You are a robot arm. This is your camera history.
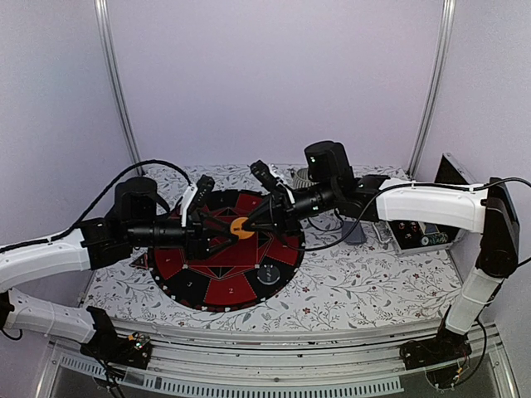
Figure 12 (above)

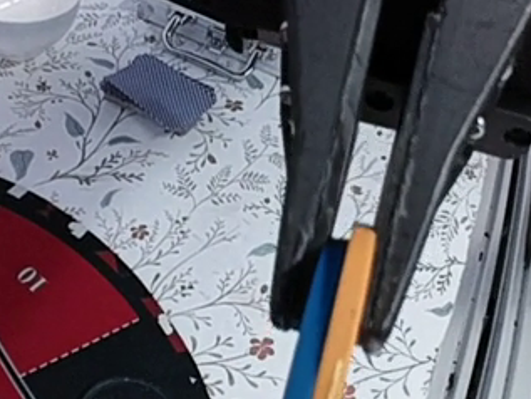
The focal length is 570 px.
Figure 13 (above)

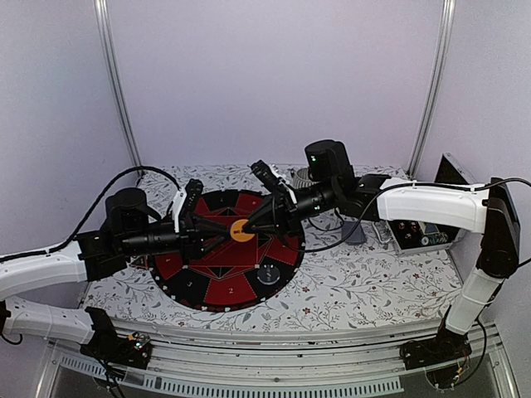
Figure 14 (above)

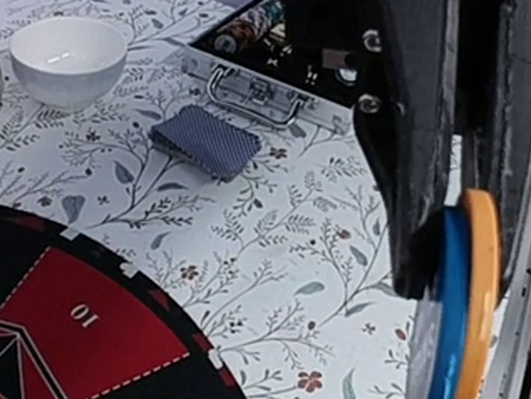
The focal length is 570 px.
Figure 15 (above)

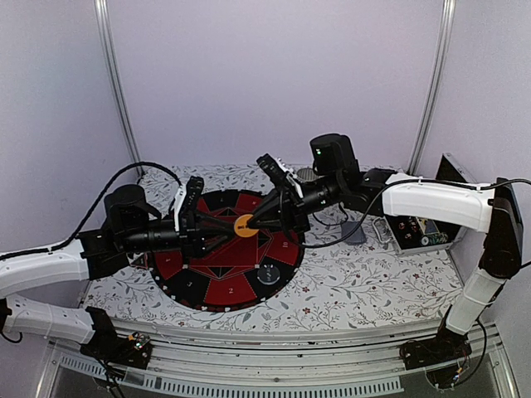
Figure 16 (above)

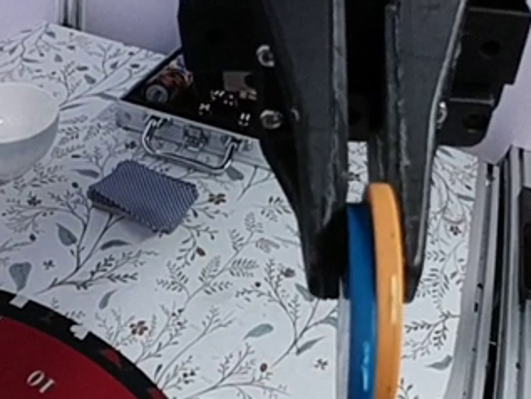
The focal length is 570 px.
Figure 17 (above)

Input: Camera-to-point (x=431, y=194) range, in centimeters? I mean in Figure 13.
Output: approximately 9 cm
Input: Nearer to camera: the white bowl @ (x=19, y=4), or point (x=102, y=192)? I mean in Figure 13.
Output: point (x=102, y=192)
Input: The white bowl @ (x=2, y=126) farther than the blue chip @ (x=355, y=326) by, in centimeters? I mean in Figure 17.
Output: approximately 47 cm
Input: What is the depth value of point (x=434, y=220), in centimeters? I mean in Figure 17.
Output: approximately 59 cm
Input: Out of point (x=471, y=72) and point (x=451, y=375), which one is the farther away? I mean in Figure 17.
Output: point (x=451, y=375)
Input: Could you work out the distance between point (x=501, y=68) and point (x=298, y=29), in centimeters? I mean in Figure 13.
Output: approximately 4 cm
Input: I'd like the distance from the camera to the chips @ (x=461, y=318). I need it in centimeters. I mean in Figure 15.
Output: approximately 8 cm
